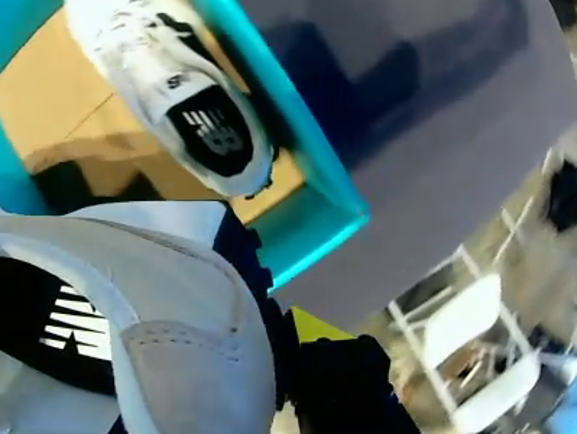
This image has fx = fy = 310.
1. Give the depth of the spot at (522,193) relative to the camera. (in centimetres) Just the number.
143.6
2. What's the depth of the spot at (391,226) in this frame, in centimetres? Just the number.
39.6
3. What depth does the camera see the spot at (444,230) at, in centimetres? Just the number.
42.0
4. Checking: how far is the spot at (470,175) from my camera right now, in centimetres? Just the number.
39.9
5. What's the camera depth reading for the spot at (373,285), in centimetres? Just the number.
42.3
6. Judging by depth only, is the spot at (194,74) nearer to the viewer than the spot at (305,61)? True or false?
True
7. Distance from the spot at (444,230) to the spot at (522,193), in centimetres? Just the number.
156.0
